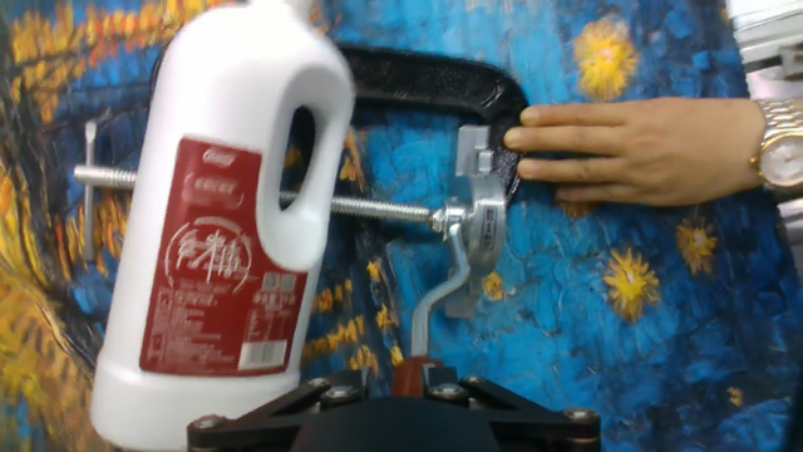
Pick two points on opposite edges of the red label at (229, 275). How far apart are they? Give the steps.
Physical size ≈ 13.4 cm
Opposite edges: (212, 376), (252, 152)
Size in pixels = sqrt((252 - 212)^2 + (376 - 152)^2) = 228 px
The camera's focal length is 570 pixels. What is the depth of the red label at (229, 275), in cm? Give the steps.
Distance from the camera = focal length * physical size / size in pixels = 570 * 13.4 / 228 = 33.5 cm
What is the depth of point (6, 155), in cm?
41.1
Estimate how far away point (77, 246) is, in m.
0.418
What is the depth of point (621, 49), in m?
0.474
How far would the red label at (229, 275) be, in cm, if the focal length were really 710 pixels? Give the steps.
Distance from the camera = focal length * physical size / size in pixels = 710 * 13.4 / 228 = 41.7 cm
